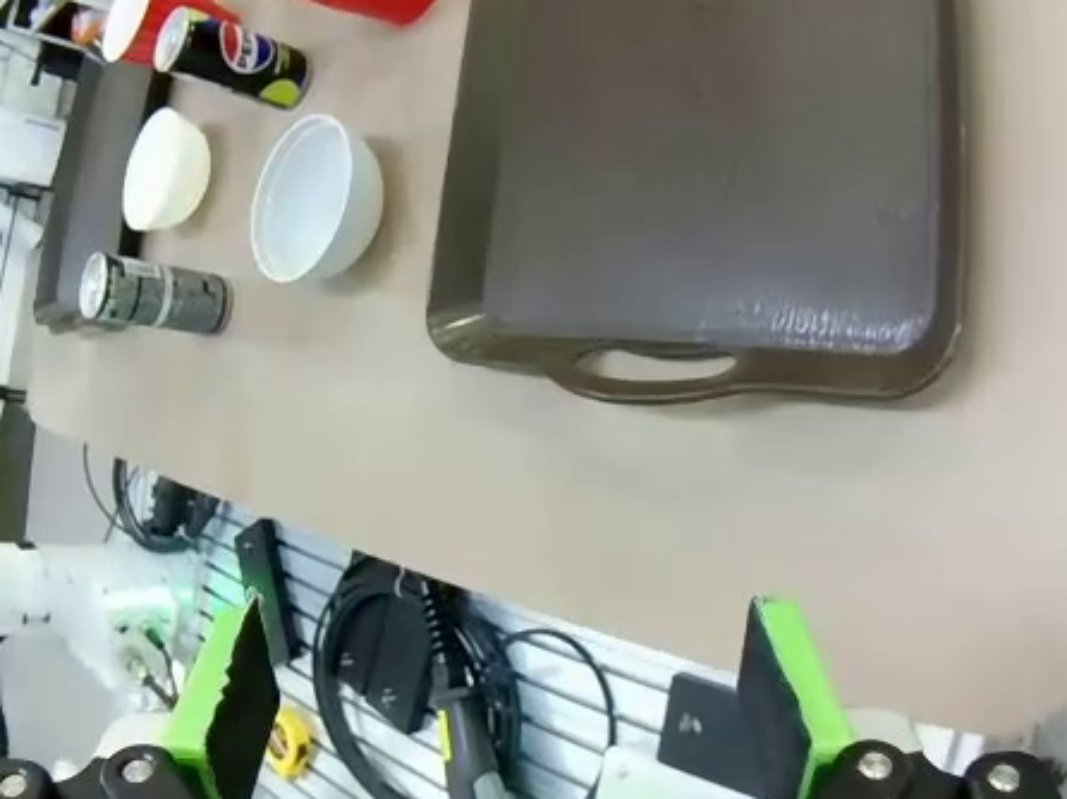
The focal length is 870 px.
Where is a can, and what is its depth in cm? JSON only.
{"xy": [125, 293], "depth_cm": 61.9}
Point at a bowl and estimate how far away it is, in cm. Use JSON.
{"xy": [295, 214], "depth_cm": 61.0}
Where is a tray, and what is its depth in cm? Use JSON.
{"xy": [704, 161], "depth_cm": 39.6}
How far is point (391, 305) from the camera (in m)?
0.545
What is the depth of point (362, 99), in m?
0.595
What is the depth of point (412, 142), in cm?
54.8
